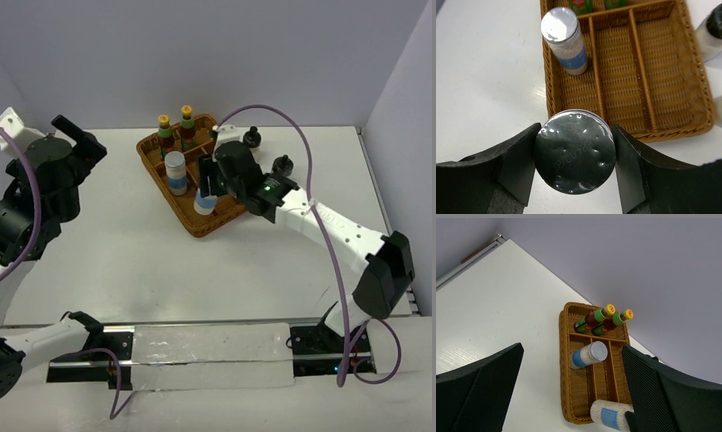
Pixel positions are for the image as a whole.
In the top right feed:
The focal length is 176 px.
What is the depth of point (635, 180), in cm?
7.9
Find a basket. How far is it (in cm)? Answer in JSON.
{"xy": [668, 133], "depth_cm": 30.1}
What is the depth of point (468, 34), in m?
0.475
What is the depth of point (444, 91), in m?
0.455
